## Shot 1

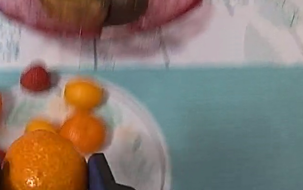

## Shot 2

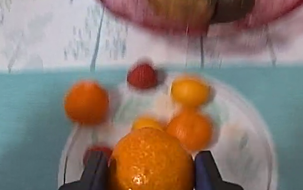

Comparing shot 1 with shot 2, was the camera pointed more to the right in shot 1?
yes
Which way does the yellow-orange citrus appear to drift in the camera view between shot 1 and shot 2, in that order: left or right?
right
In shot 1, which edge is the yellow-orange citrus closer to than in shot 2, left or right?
left
